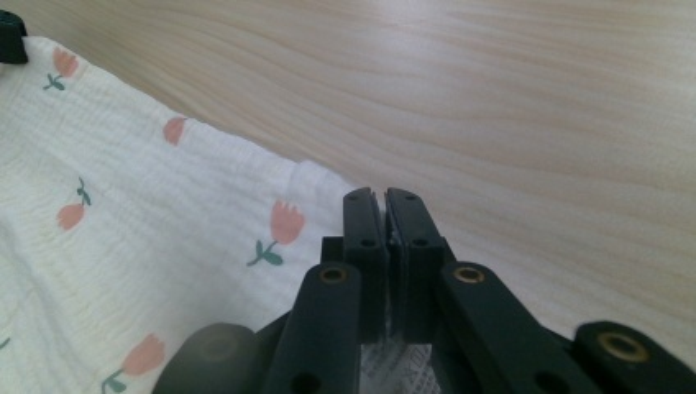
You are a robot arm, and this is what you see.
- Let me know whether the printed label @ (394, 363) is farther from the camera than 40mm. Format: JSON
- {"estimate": true}
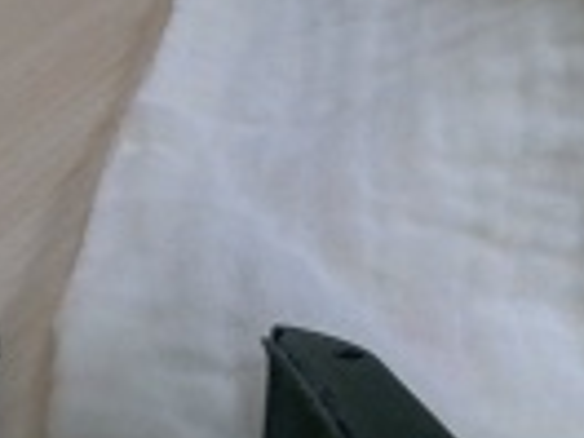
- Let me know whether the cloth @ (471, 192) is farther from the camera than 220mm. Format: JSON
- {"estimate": false}
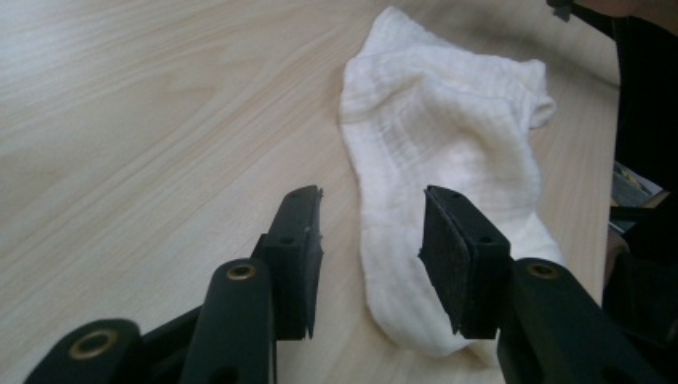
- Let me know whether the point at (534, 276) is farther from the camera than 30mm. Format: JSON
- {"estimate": true}
